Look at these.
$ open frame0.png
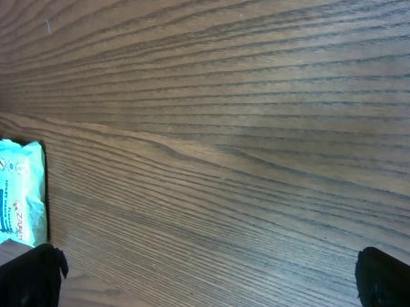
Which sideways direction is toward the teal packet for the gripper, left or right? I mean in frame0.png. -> left
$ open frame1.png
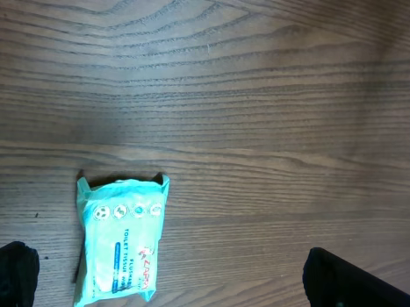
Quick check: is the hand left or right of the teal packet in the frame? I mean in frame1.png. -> right
